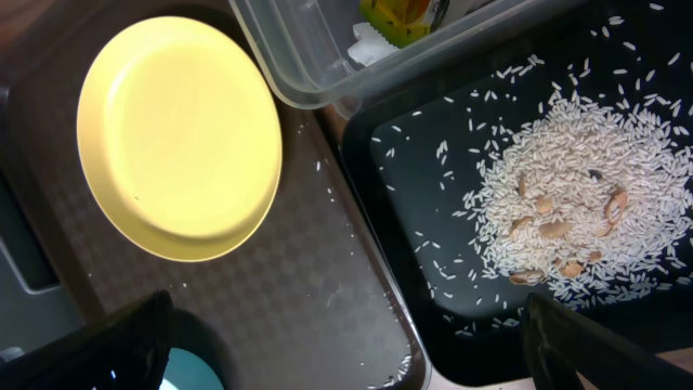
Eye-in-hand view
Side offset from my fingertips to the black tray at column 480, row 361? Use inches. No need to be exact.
Best guess: 4 in right.
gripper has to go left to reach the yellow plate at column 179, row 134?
Yes
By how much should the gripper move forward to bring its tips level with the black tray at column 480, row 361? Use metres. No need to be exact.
0.10 m or so.
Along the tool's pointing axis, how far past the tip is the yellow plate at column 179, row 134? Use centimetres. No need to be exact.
About 21 cm.
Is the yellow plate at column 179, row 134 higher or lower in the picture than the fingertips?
In the picture, the yellow plate at column 179, row 134 appears higher than the fingertips.
